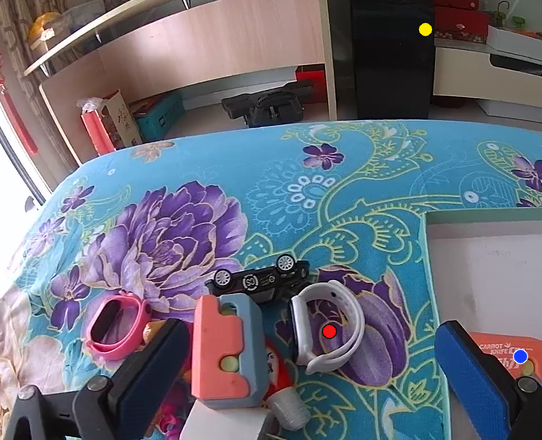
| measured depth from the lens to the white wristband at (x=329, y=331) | 7.3 inches |
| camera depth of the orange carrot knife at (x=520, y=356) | 4.3 inches |
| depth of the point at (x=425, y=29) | 32.9 inches |
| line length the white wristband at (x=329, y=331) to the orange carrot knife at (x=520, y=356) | 5.0 inches |
